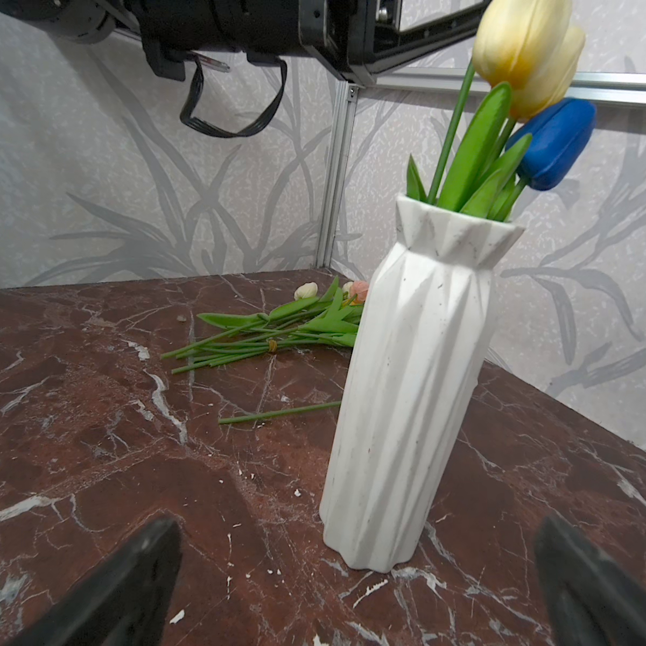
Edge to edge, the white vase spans seven centimetres.
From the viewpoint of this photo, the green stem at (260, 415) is thirty-eight centimetres away.
